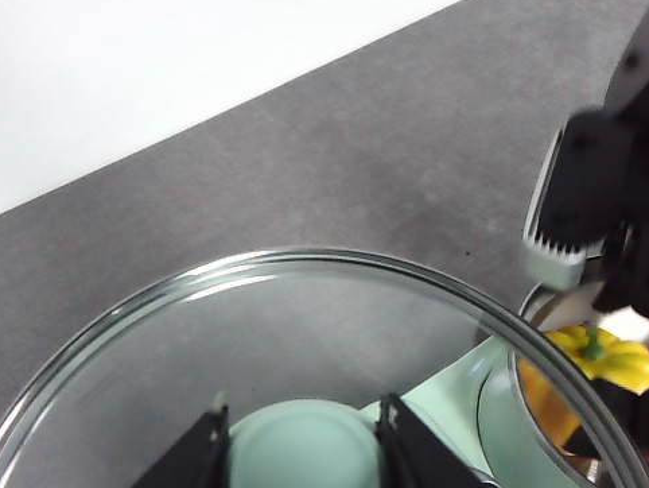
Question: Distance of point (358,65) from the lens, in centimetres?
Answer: 71.2 centimetres

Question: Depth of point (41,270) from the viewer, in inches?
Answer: 21.0 inches

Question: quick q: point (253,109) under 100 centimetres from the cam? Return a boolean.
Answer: True

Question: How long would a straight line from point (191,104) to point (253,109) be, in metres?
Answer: 0.069 metres

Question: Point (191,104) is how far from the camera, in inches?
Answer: 24.8 inches

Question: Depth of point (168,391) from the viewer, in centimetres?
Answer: 45.1 centimetres

